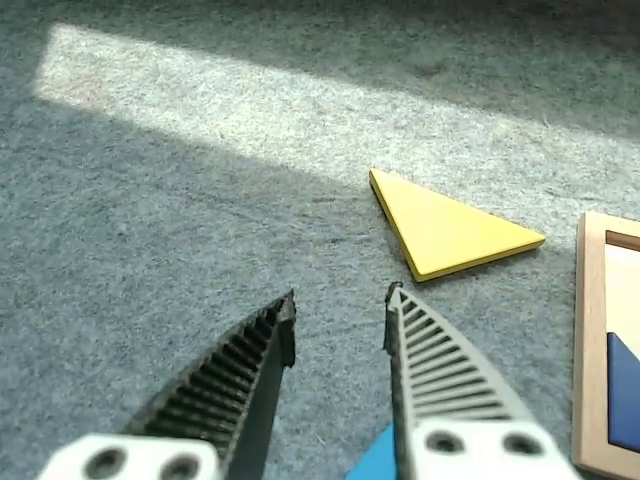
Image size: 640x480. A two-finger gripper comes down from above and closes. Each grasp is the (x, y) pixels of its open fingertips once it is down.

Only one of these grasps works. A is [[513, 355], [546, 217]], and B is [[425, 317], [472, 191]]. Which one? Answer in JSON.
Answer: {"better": "B", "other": "off_balance"}

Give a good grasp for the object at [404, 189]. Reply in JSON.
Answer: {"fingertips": [[409, 300], [458, 193]]}

